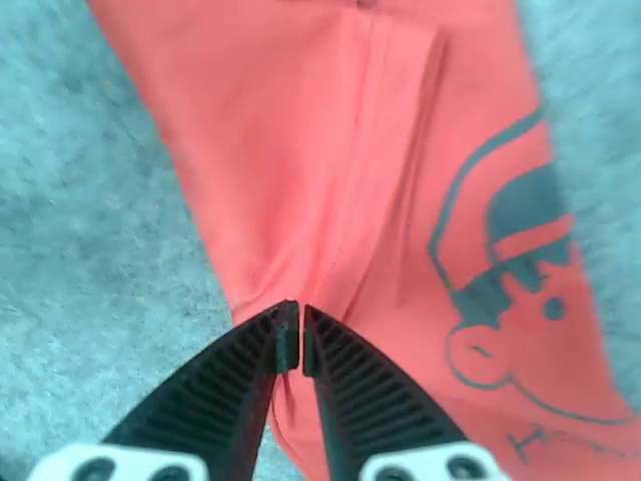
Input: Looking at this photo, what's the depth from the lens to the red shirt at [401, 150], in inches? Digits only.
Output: 5.8
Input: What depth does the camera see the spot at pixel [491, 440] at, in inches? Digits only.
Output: 7.8
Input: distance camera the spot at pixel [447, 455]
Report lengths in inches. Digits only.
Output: 2.9
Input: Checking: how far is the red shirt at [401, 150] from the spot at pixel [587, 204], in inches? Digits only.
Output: 2.9
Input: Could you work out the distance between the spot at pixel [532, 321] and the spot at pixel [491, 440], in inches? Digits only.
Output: 2.4
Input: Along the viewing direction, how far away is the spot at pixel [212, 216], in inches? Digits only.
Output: 6.3
